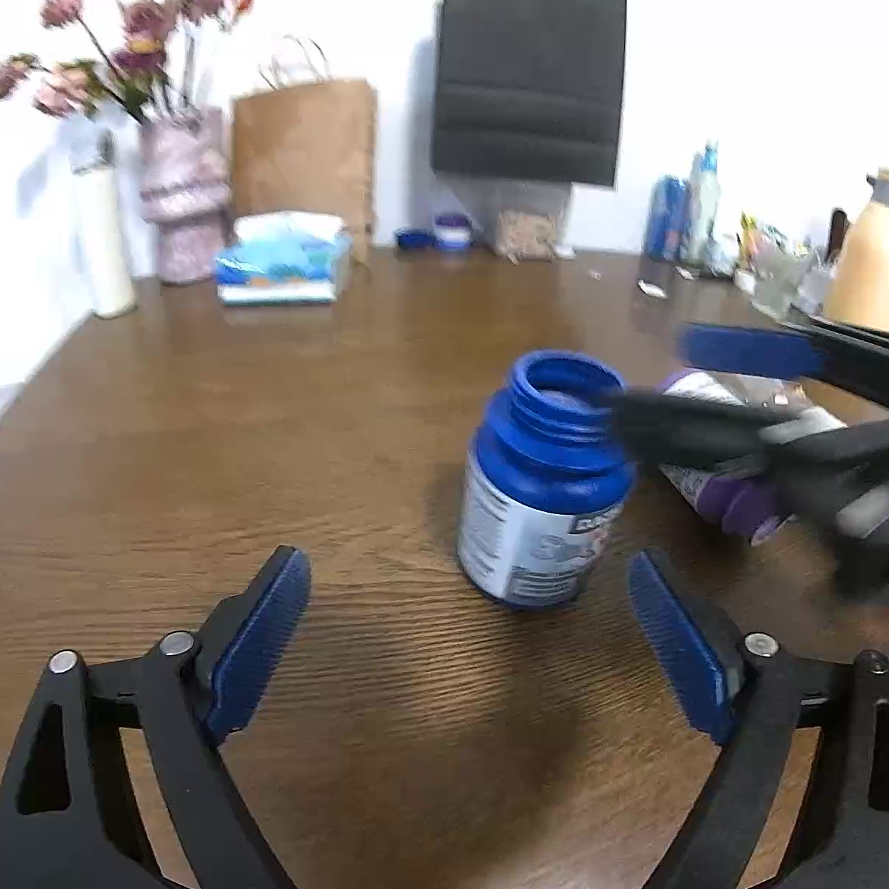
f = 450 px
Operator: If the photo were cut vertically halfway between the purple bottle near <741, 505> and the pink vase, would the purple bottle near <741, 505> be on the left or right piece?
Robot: Right.
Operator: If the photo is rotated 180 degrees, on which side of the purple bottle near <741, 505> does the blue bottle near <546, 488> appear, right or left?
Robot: Right.
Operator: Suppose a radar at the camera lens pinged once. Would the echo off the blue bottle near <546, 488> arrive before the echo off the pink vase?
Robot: Yes.
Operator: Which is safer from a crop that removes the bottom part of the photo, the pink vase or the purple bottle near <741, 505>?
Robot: The pink vase.
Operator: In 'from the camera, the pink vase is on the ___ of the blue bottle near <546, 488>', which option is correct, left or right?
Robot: Left.
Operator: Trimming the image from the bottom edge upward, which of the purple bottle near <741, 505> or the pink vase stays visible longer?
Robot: The pink vase.
